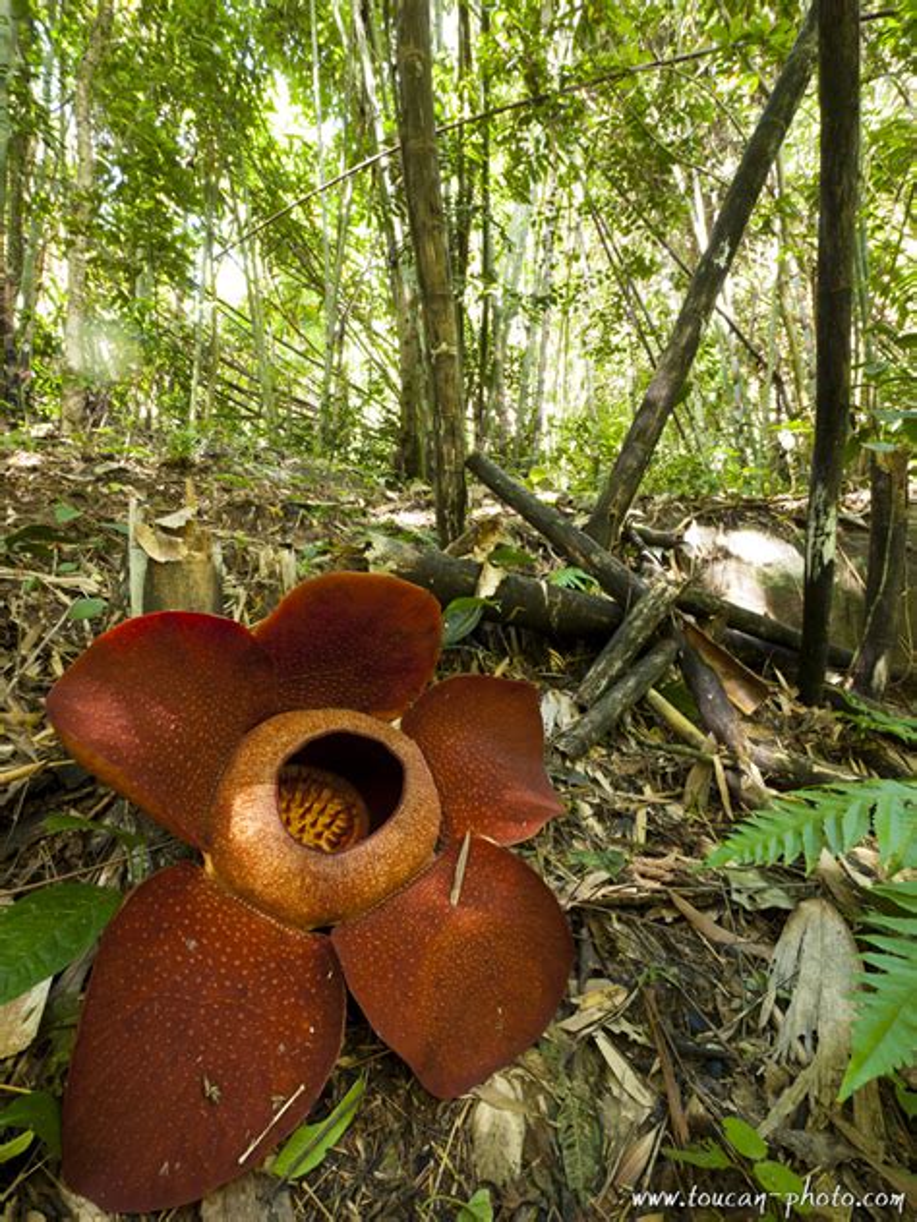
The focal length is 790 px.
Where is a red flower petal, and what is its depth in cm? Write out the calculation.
Position in the image: (196, 1045)
Edge pixels: (118, 1211), (258, 913)
Apparent size = √((258 - 118)² + (1211 - 913)²) = 329 px
Actual size ≈ 31.6 cm
Distance = focal length · actual size / apparent size = 790 · 31.6 / 329 = 75.9 cm
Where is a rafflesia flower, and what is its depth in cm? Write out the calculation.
Position in the image: (298, 871)
Edge pixels: (182, 1201), (409, 586)
Apparent size = √((409 - 182)² + (1201 - 586)²) = 656 px
Actual size ≈ 73.0 cm
Distance = focal length · actual size / apparent size = 790 · 73.0 / 656 = 87.9 cm
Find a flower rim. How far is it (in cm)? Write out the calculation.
Position in the image: (304, 867)
Edge pixels: (211, 840), (440, 813)
Apparent size = √((440 - 211)² + (840 - 813)²) = 231 px
Actual size ≈ 25.8 cm
Distance = focal length · actual size / apparent size = 790 · 25.8 / 231 = 88.2 cm
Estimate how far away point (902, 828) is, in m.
0.957
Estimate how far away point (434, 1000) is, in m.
0.838
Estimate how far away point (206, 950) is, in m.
0.803
